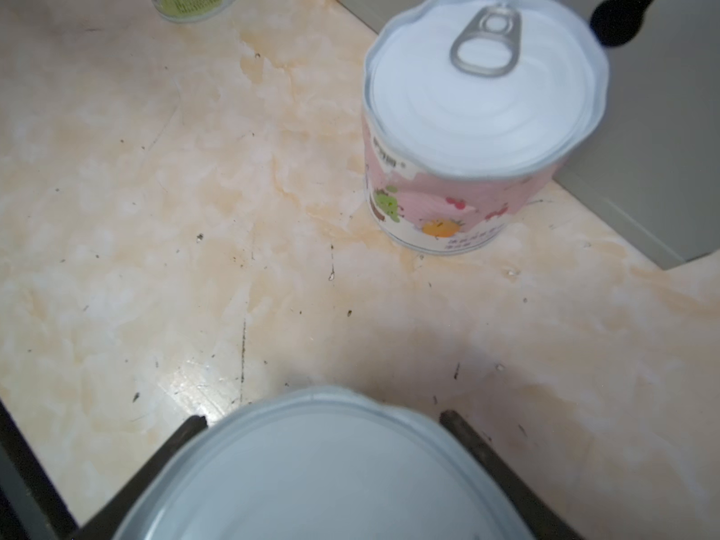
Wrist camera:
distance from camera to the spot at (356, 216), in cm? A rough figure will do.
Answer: 16 centimetres
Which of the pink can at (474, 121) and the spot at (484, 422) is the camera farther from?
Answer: The spot at (484, 422)
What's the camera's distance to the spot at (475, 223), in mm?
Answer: 122 millimetres
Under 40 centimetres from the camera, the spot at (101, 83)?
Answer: Yes
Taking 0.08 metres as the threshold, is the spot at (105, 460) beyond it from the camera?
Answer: Yes
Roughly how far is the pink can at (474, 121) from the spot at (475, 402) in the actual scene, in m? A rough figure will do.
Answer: 0.10 metres
